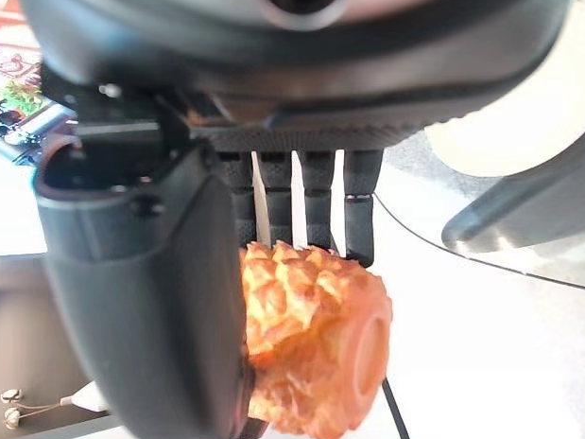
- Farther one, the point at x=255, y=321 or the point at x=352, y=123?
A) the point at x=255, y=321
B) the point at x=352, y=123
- A
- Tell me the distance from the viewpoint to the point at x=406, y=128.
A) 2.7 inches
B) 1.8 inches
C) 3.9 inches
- A
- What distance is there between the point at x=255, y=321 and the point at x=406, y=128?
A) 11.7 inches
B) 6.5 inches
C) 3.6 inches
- C
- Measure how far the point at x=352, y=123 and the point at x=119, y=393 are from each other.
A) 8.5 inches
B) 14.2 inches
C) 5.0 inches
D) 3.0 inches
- D
